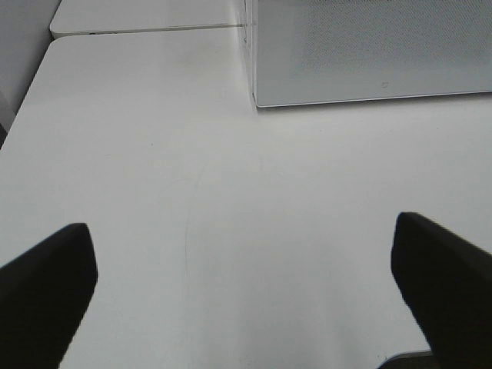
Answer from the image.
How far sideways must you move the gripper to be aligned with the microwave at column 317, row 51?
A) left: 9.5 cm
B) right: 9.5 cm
B
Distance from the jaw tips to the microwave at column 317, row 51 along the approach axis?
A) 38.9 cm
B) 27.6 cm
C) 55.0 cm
A
